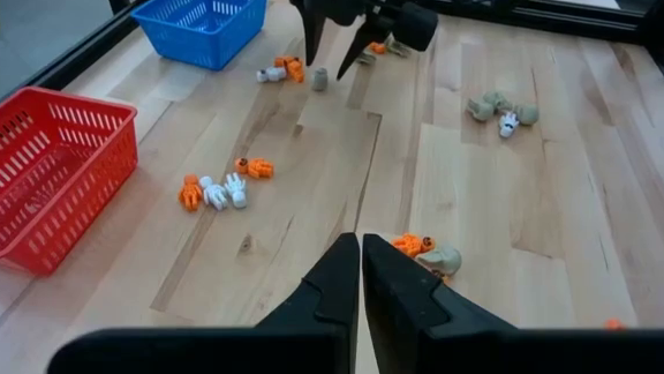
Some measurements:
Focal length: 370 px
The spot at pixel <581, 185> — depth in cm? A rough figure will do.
37 centimetres from the camera.
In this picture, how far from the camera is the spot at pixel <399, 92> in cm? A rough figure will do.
About 45 centimetres from the camera.
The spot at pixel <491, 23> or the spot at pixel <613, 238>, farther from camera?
The spot at pixel <491, 23> lies farther out.
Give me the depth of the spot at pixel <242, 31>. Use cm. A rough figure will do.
I'd estimate 47 centimetres.
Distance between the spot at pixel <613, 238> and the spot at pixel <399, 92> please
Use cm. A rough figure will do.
Close to 26 centimetres.
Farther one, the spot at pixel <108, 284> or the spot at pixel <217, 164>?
The spot at pixel <217, 164>.
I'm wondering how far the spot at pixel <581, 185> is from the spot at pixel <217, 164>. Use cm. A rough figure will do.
About 36 centimetres apart.
